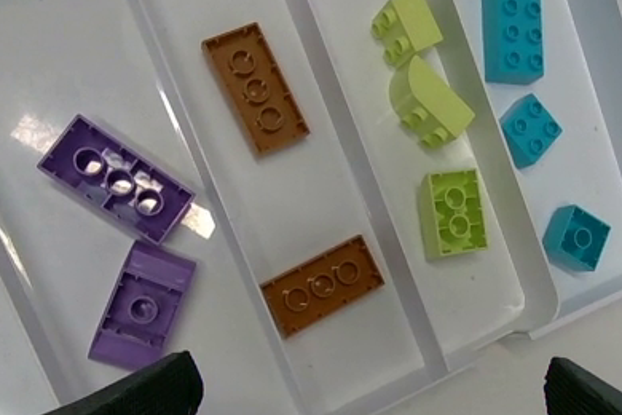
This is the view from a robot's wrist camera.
Prompt: Suppose the lime green lego seen at (x=407, y=29) is dragged straight away from the purple lego seen at (x=120, y=184). Which way does it move in the camera's view, left or right?
[A] right [B] left
Response: A

Prompt: Someone faces the lens and wants the lime green lego seen at (x=407, y=29). Starting from the purple lego seen at (x=120, y=184), which way should they reach, their right or left?
[A] left [B] right
Response: A

Prompt: If a waterline drawn on the image rose steadily from its bottom edge, which of the lime green lego seen at (x=407, y=29) or the purple lego seen at (x=120, y=184) would it reach first?
[A] the purple lego [B] the lime green lego
Response: A

